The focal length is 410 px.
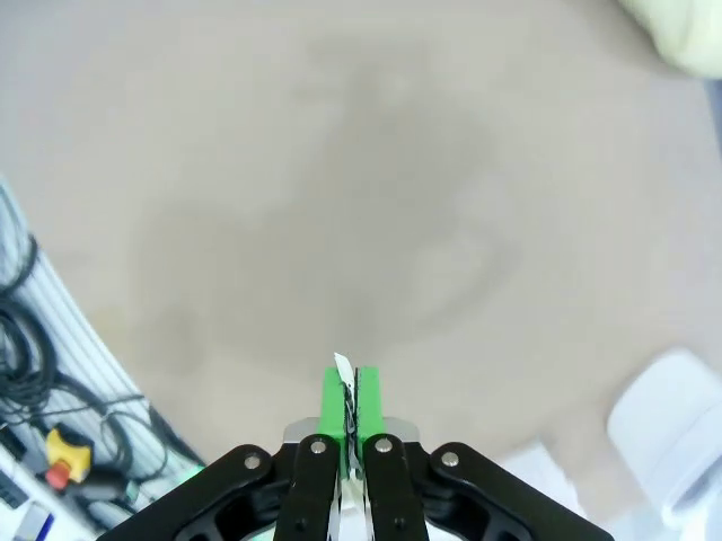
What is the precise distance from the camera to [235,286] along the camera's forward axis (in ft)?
0.996

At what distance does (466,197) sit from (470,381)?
16.1 cm

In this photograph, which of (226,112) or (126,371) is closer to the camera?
(226,112)

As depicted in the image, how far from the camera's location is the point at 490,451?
14.92 inches

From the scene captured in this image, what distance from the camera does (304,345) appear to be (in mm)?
324

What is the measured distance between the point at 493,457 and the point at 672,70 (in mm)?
403

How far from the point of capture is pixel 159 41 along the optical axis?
22.9cm

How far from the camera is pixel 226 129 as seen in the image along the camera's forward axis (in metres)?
0.257

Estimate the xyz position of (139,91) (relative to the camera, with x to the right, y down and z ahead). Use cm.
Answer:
(-16.1, -13.7, 24.2)

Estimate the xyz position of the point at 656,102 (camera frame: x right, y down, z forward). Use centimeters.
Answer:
(23.5, -14.4, 24.4)

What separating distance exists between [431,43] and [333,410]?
0.770 feet

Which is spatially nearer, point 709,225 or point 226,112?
point 226,112

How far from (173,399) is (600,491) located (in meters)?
0.528

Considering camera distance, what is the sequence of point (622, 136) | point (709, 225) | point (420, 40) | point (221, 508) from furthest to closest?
point (709, 225) → point (622, 136) → point (420, 40) → point (221, 508)

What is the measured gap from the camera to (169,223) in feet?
0.926

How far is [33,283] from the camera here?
45.1 cm

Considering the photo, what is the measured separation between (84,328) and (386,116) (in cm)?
49.0

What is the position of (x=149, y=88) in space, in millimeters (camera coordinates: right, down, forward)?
(-152, -138, 242)

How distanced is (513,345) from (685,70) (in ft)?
0.940

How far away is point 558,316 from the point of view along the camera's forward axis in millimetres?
318

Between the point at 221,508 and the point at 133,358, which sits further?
the point at 133,358

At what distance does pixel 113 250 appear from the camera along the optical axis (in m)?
0.289

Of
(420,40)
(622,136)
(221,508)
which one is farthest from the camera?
(622,136)
